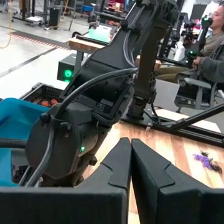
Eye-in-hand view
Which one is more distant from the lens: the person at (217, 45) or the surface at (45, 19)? surface at (45, 19)
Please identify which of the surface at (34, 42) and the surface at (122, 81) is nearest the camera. surface at (122, 81)
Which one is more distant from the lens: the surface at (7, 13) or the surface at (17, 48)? surface at (7, 13)
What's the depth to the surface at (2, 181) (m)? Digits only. 0.33
